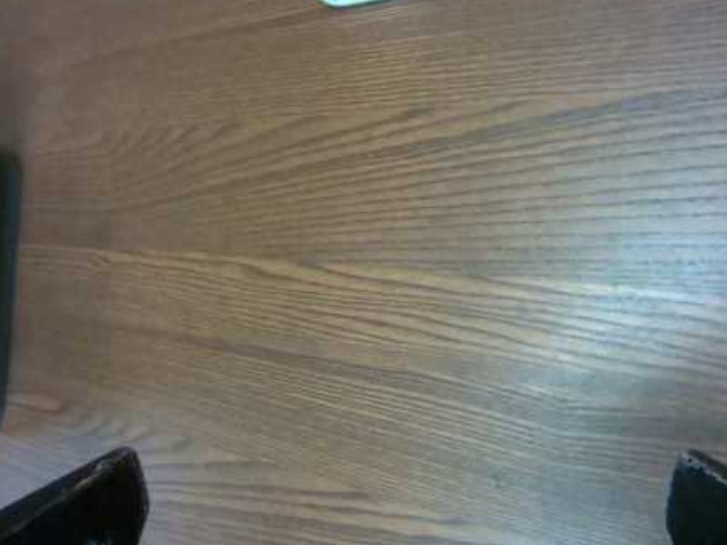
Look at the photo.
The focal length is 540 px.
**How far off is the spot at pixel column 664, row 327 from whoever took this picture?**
Its depth is about 30.1 cm.

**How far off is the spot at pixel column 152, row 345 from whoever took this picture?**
Its depth is about 51.9 cm.

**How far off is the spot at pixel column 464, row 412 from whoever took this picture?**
Its depth is about 35.8 cm.

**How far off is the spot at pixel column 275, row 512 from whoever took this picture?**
Its depth is about 43.0 cm.

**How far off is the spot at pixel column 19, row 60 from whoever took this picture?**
Its depth is about 68.5 cm.

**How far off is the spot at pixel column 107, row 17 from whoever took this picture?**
Its depth is about 60.4 cm.

